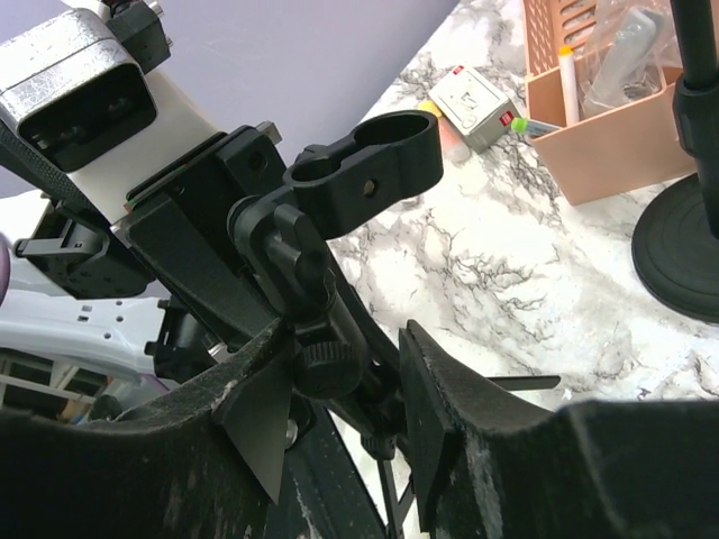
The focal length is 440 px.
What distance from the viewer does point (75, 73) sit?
0.128 metres

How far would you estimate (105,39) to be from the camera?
0.430 feet

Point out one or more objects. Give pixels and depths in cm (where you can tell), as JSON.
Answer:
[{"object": "white pen", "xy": [571, 79], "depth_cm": 31.6}, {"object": "clear bag", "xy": [629, 45]}, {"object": "low orange tray", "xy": [595, 140], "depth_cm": 30.0}]

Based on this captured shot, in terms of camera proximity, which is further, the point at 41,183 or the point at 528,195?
the point at 528,195

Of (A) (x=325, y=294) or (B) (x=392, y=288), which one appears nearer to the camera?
(A) (x=325, y=294)

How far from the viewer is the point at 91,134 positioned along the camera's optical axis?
5.81 inches

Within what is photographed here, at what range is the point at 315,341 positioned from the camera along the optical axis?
0.136 meters

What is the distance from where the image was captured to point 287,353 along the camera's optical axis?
0.123 metres

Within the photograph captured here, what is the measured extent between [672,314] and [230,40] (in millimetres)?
585

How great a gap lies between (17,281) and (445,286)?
0.339 metres

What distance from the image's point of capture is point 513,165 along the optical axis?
1.401ft

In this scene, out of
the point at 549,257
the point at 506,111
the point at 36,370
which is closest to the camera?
the point at 549,257

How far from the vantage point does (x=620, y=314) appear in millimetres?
306

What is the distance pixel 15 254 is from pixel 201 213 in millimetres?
180

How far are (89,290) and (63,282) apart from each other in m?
0.016

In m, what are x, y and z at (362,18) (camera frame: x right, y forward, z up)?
(-0.001, 0.632, 0.368)

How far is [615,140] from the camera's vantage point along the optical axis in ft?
0.978

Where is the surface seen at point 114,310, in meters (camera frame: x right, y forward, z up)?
(-0.232, 0.406, -0.035)
